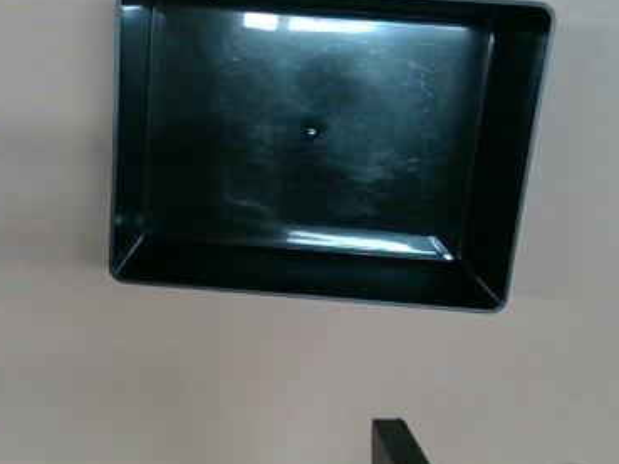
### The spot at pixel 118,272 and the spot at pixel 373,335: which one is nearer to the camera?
Checking the spot at pixel 118,272 against the spot at pixel 373,335, the one with less depth is the spot at pixel 118,272.

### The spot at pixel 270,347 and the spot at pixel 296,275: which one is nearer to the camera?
Checking the spot at pixel 270,347 against the spot at pixel 296,275, the one with less depth is the spot at pixel 296,275.

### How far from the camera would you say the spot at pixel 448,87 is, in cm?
From the viewpoint of this photo, the spot at pixel 448,87 is 59.9 cm away.

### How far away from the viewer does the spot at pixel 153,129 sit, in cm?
Relative to the camera, the spot at pixel 153,129 sits at a depth of 59.0 cm.

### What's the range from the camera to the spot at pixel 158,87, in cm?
The spot at pixel 158,87 is at a depth of 58.0 cm.

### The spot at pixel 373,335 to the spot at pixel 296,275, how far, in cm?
The spot at pixel 373,335 and the spot at pixel 296,275 sit about 13.3 cm from each other.

